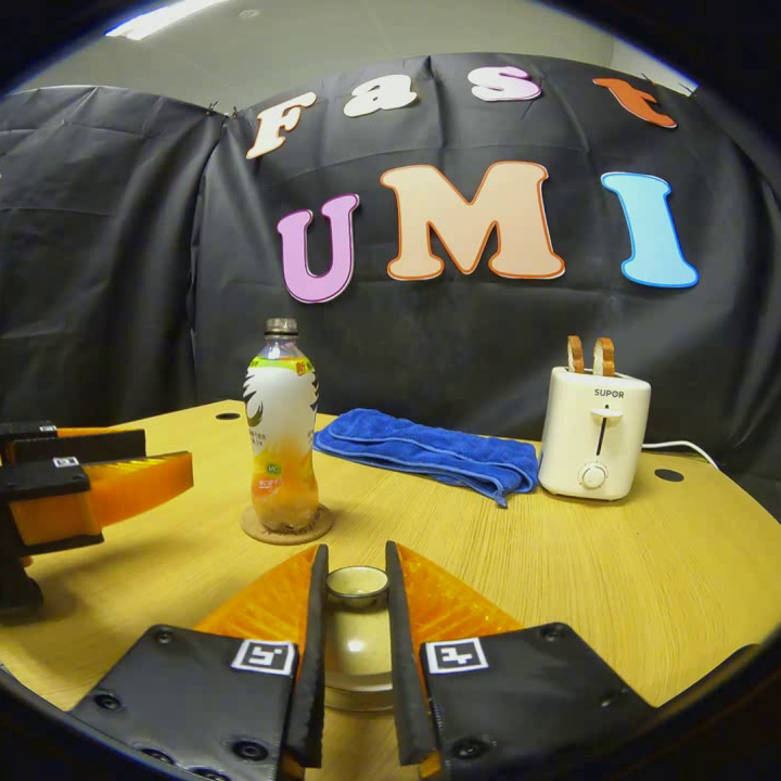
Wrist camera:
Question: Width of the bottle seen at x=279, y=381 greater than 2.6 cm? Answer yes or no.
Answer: Yes.

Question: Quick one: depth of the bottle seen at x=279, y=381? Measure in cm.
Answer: 26 cm.

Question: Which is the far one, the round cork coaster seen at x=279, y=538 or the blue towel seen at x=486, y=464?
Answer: The blue towel.

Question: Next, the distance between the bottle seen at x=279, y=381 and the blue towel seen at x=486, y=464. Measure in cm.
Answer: 30 cm.

